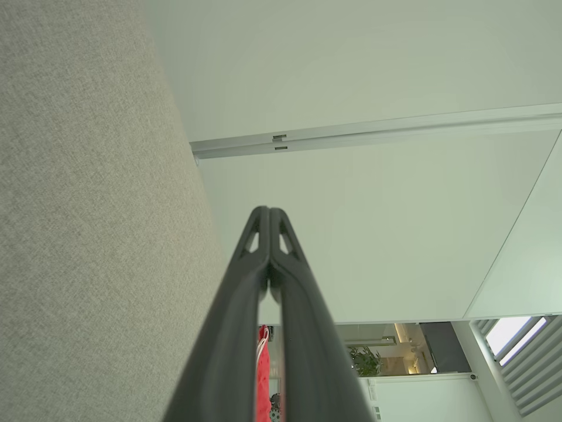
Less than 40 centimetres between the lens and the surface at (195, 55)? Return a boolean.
false
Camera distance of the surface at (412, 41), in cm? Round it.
56 centimetres
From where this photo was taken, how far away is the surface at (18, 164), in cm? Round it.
13 centimetres
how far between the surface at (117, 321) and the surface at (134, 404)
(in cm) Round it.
7 centimetres
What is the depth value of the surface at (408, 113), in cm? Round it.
65 centimetres
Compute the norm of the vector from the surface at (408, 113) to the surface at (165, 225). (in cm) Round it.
59 centimetres
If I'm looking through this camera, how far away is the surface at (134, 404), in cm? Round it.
22 centimetres
